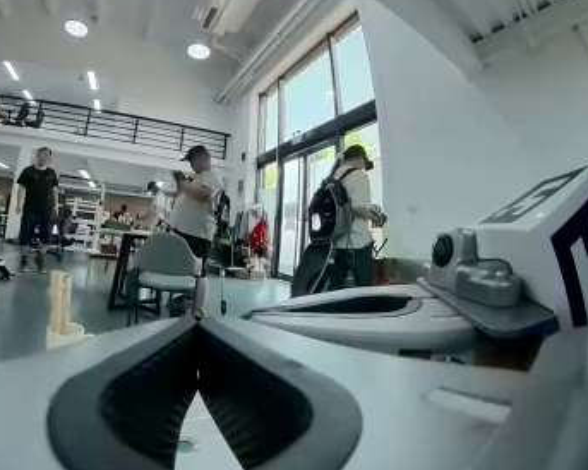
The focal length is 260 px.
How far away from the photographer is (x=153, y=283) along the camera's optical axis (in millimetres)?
1659

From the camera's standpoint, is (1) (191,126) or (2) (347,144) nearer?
(2) (347,144)

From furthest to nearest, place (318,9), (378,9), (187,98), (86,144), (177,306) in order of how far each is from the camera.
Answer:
1. (187,98)
2. (86,144)
3. (318,9)
4. (378,9)
5. (177,306)

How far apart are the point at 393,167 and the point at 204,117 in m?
5.46

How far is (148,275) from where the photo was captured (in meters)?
1.74

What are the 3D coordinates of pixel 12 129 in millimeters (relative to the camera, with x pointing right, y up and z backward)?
(-6166, 2257, -3188)

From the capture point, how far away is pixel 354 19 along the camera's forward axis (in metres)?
3.60

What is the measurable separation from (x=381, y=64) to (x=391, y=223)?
1.98m

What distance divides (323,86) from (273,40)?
59.99 inches

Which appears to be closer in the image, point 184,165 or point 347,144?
point 347,144

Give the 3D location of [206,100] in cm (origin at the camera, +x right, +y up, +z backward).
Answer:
(-228.0, 381.5, -638.5)

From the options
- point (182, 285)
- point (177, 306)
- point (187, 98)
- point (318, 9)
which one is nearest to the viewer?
point (182, 285)

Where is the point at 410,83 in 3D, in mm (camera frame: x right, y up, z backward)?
(1438, 1628, -2752)

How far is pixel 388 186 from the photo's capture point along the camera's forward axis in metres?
3.08

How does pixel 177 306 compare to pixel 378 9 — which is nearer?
pixel 177 306

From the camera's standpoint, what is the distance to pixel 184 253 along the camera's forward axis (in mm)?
1587

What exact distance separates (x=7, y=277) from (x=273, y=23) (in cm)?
689.1

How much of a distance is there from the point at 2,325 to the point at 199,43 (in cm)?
617.0

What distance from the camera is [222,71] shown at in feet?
20.94

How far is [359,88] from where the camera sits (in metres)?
3.74

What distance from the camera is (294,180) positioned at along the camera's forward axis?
503.1 centimetres

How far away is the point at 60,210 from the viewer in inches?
120.21

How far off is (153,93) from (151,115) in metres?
0.69
